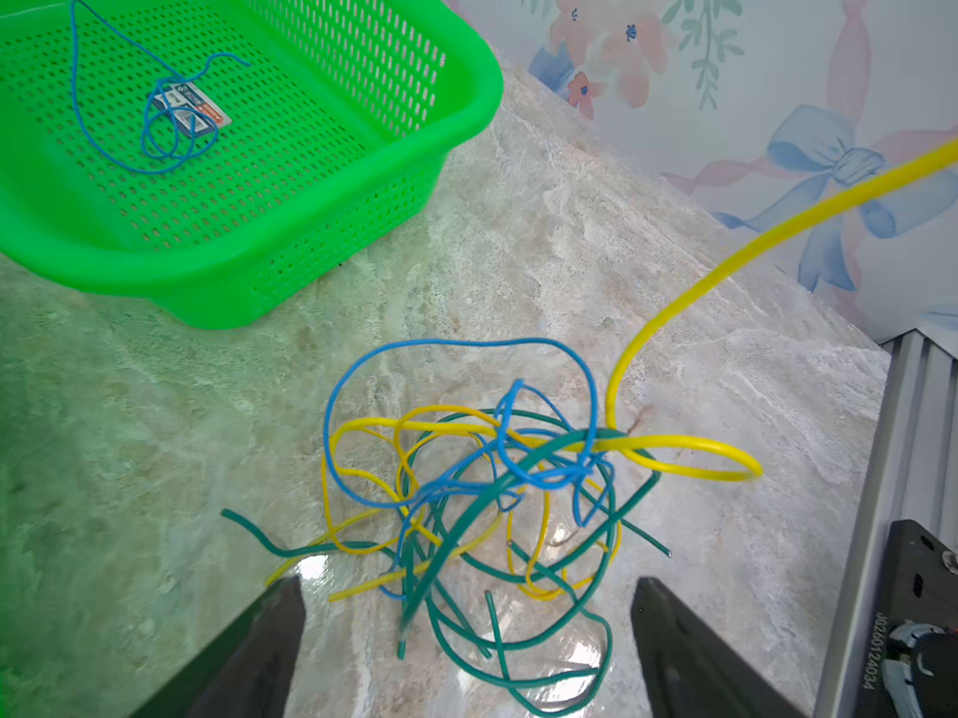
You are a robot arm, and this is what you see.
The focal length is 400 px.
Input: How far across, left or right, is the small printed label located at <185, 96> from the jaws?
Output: Something like 22.0 centimetres left.
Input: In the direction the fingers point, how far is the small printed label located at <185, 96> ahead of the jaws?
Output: It's 30.4 centimetres.
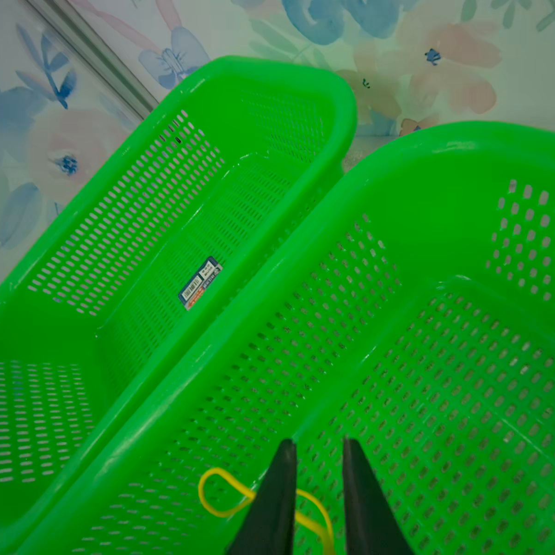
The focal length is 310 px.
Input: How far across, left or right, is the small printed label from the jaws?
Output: Something like 12.9 centimetres left.
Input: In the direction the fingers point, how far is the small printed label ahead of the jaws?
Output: It's 24.8 centimetres.
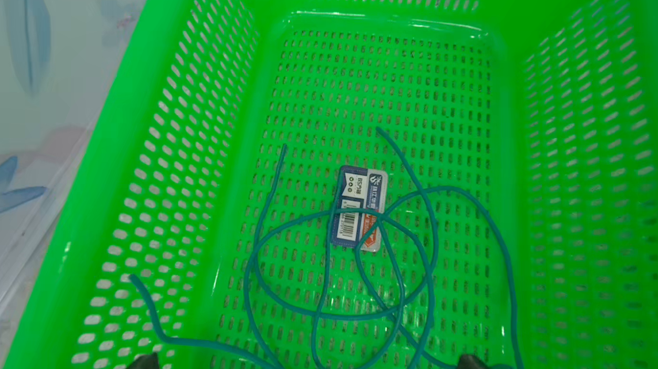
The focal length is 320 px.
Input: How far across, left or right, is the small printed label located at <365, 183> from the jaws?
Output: Something like 4.0 centimetres right.
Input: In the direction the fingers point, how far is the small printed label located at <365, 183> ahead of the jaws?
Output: It's 14.4 centimetres.
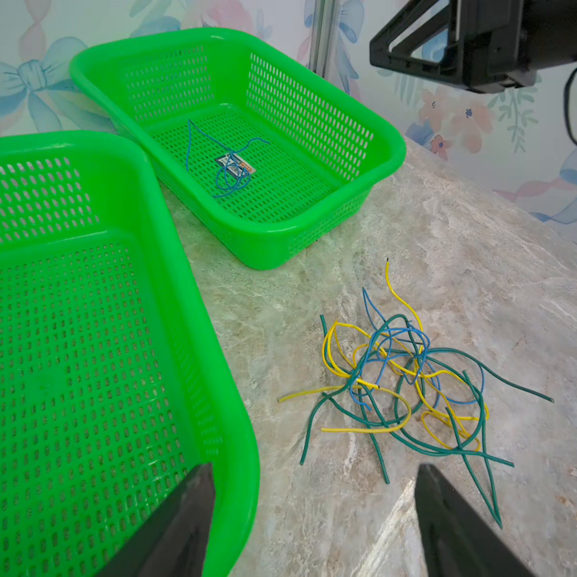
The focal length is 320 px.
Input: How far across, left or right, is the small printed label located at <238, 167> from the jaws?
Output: Something like 11.2 centimetres left.
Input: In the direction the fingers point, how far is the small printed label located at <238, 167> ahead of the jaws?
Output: It's 42.6 centimetres.
